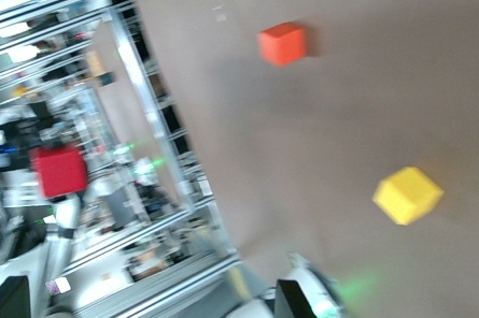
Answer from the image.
Prompt: Suppose the frame gets spun around a half turn. Would the orange cube at pixel [282, 42] then be to the left or right of the yellow cube at pixel [407, 196]?
Response: right

Prompt: A mislabeled point sits on the orange cube at pixel [282, 42] although it was supposed to mark the yellow cube at pixel [407, 196]. Is the mistake an offset to the left or right?
Response: left

